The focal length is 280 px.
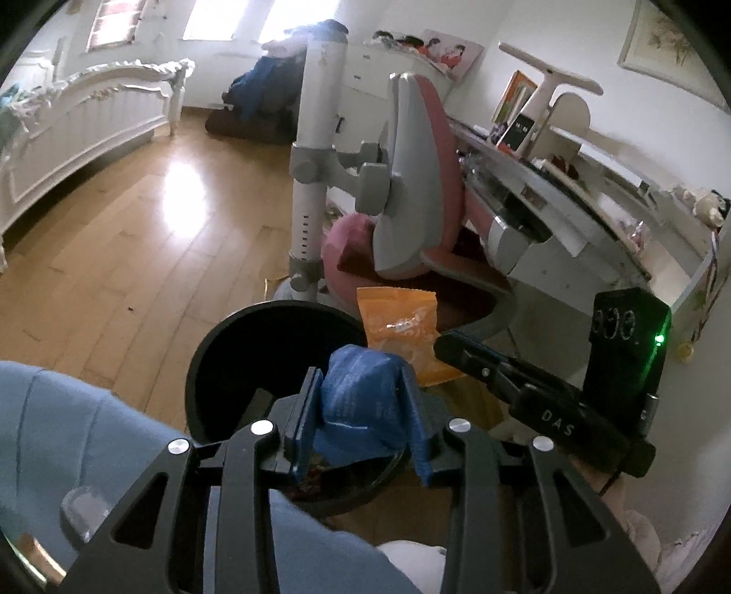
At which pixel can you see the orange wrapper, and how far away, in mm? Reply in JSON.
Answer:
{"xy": [401, 330], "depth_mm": 206}

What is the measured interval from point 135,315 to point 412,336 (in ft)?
2.955

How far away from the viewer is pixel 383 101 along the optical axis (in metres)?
1.629

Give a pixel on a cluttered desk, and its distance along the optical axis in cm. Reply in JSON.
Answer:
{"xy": [570, 201], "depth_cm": 19.4}

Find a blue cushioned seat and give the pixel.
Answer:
(68, 438)

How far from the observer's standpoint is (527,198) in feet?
0.991

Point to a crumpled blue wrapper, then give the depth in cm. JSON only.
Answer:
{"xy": [361, 407], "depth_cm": 9.6}

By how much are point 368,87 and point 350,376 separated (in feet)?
7.241

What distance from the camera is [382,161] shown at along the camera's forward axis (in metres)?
0.601

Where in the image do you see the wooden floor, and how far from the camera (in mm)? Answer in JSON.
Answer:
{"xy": [137, 238], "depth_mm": 893}

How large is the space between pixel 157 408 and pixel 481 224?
0.813 metres

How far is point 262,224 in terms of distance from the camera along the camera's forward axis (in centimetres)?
126.2

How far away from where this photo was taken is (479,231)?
1.138ft

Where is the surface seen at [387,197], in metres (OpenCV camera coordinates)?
(0.052, -0.197, 0.482)

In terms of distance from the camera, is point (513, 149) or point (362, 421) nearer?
point (362, 421)

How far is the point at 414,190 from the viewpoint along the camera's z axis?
1.397 feet

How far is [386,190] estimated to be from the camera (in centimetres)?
45.5

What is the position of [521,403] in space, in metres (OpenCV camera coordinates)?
(0.083, 0.049, 0.119)

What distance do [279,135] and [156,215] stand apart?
153.2 cm

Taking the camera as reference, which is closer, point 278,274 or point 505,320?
point 505,320

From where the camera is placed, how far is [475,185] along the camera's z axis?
366 millimetres

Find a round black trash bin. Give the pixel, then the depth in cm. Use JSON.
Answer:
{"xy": [237, 360], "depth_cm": 38.1}

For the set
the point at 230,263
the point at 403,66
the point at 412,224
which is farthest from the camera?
the point at 403,66
